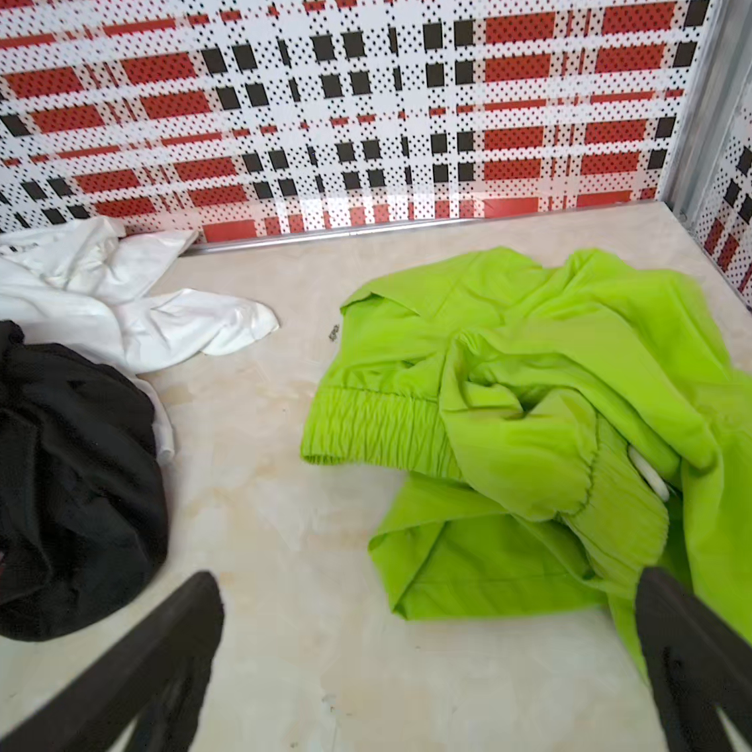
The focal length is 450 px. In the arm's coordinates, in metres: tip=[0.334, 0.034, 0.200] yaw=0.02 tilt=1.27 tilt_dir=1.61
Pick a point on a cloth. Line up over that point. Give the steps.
Cloth: pixel (498, 380)
Spot straight below the gripper: (456, 736)
Gap right in the image ≈ 0.037 m
Gap up in the image ≈ 0.152 m
Image right, in the arm's axes = (cos(yaw), sin(yaw)) = (cos(0.02), sin(0.02)) = (1.000, 0.020)
Image up, in the arm's axes = (-sin(yaw), cos(yaw)) = (-0.020, 1.000)
Move = gap right * image right + gap up * image up = 0.037 * (1.000, 0.020) + 0.152 * (-0.020, 1.000) = (0.034, 0.153) m
Target = tip + move = (0.334, 0.034) + (0.034, 0.153) = (0.368, 0.187) m
Distance to move = sqrt(0.034^2 + 0.153^2) = 0.157 m
Lined up to begin with (within 0.02 m)? 0.157 >= 0.02, so no
